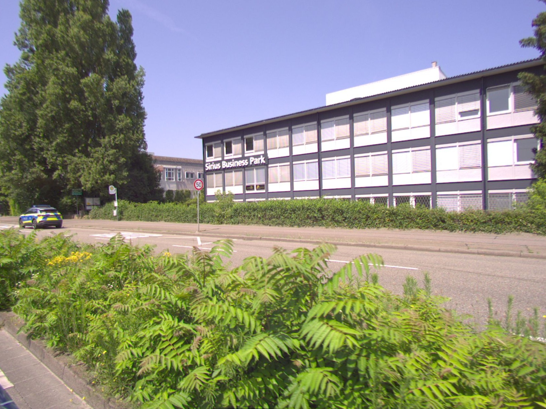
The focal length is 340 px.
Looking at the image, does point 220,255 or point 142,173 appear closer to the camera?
point 220,255

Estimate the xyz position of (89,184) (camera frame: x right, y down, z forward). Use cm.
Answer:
(-1840, -193, 3291)

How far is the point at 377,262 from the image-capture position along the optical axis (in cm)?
880

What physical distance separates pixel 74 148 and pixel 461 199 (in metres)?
35.9

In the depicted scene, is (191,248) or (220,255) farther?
(191,248)

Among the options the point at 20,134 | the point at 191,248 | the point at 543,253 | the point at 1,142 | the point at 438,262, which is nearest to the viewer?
the point at 438,262

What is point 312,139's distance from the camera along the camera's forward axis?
110 feet

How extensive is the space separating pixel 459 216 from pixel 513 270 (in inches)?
302

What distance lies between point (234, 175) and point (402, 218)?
2613cm

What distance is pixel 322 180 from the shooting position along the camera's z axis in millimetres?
32778

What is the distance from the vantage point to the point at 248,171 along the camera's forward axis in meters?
38.3

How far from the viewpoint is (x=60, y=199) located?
3694cm

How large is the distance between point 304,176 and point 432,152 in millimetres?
11679

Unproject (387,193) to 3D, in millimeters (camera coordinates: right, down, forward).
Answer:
(9546, -890, 29253)

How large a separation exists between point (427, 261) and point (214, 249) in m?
6.73

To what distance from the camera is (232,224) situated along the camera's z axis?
72.0ft

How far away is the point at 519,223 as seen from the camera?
13597 millimetres

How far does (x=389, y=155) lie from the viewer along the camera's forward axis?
28908mm

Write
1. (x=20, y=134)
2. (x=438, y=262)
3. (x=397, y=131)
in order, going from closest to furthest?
(x=438, y=262)
(x=397, y=131)
(x=20, y=134)

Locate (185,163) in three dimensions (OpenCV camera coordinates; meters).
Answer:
(-19.30, -8.79, 73.82)

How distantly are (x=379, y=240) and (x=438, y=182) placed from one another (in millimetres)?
16454

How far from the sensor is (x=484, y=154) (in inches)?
988

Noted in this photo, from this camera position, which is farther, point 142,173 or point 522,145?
point 142,173
